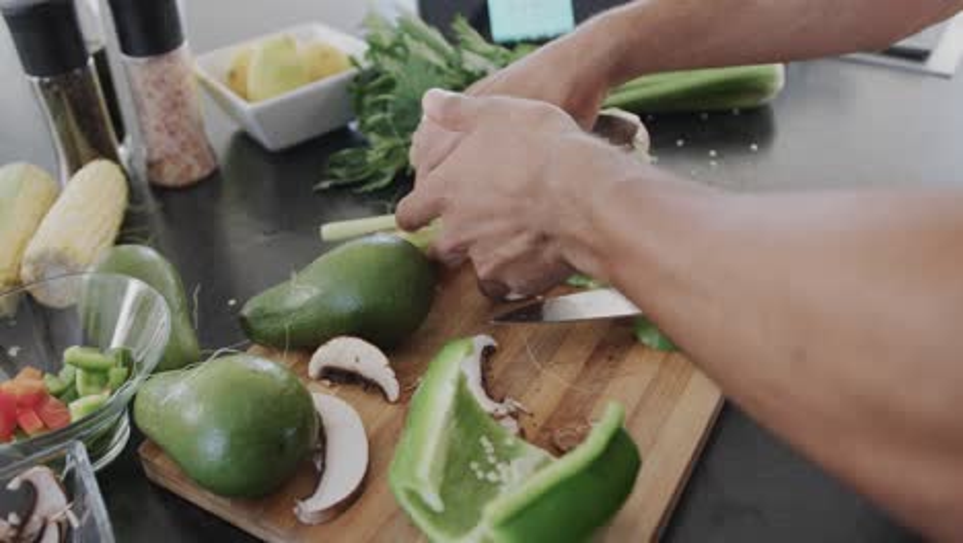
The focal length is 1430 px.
1. Estimate the sliced mushroom at column 336, row 461's real width, not how big it looks in the image. [meters] Number only.
0.024
2. For the log: distance between the corn on the cob at column 77, row 229 and the white ceramic bowl at column 293, row 103? [meters] Number only.
0.215
3. narrower than 0.07 m, the corn on the cob at column 77, row 229?
yes
